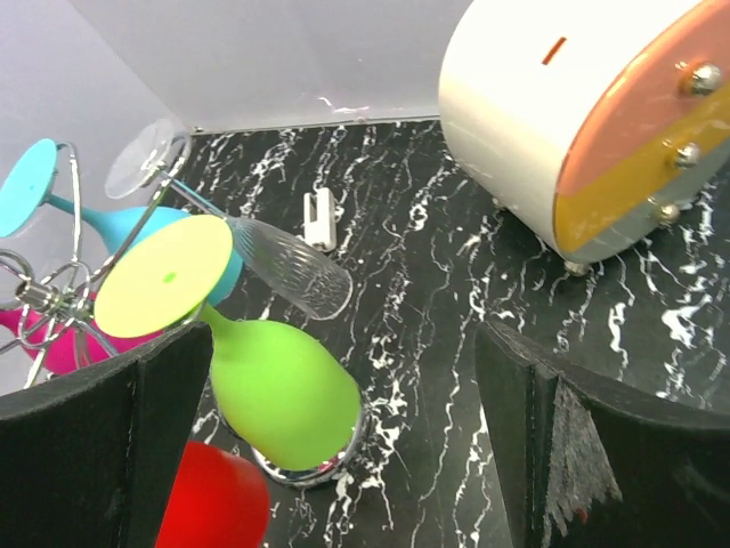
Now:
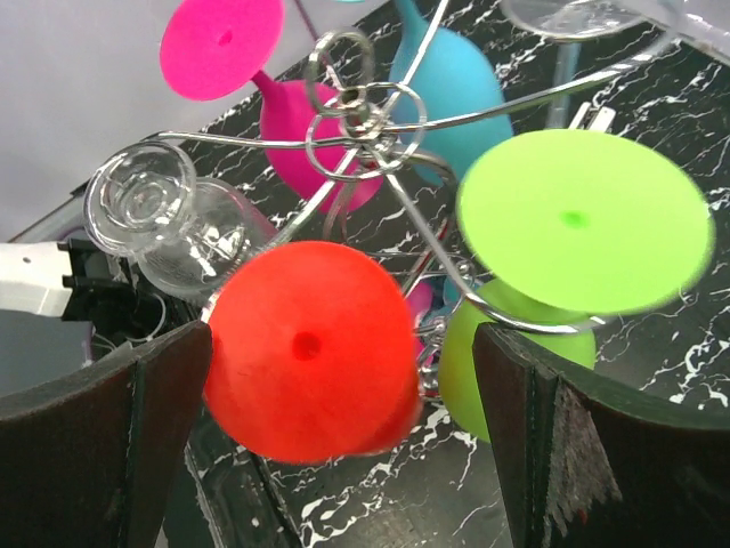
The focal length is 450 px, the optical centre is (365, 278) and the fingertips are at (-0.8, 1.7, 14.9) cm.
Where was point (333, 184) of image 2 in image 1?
[45, 349]
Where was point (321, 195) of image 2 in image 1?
[39, 362]
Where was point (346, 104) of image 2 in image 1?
[20, 295]
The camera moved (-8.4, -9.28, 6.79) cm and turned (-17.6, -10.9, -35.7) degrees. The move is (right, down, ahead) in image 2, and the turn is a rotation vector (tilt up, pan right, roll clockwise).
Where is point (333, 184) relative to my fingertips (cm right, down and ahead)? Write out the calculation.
Same point in image 1: (45, 349)
Lens distortion: small
With the camera's turn undone = (45, 349) rotated by (17.6, 10.9, 35.7) degrees = (199, 51)
Disparity in x = 199 − 333 = -134 px
Pixels from centre = 199 − 365 = -166 px
Depth = (focal length × move right − pixels from centre × move ahead) / disparity = (450 × (-8.4) − (-166) × 6.79) / (-134) = (-3780 − (-1127.14)) / (-134) = -2652.86 / (-134) = 19.8 cm
Right of the camera = (x − centre x) × depth / focal length = (333 − 365) × 19.8 / 450 = -1.4 cm
Down from the camera = (y − centre y) × depth / focal length = (184 − 278) × 19.8 / 450 = -4.1 cm
From the fingertips = (right, down, depth) − fingertips = (-1.4, -4.1, 19.8) − (-0.8, 1.7, 14.9) = (-0.6, -5.8, 4.9) cm
Would the fingertips close on that exact spot? no
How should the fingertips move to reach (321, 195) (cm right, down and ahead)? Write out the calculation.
Same point in image 1: (39, 362)
Lens distortion: small
With the camera's turn undone = (39, 362) rotated by (17.6, 10.9, 35.7) degrees = (190, 60)
Disparity in y = 60 − 195 = -135 px
Pixels from centre = 60 − 278 = -218 px
Depth = (focal length × move down − pixels from centre × move ahead) / disparity = (450 × (-9.28) − (-218) × 6.79) / (-135) = (-4176 − (-1480.22)) / (-135) = -2695.78 / (-135) = 20.0 cm
Right of the camera = (x − centre x) × depth / focal length = (321 − 365) × 20.0 / 450 = -2.0 cm
Down from the camera = (y − centre y) × depth / focal length = (195 − 278) × 20.0 / 450 = -3.7 cm
From the fingertips = (right, down, depth) − fingertips = (-2.0, -3.7, 20.0) − (-0.8, 1.7, 14.9) = (-1.2, -5.4, 5.1) cm
Would the fingertips close on that exact spot? no
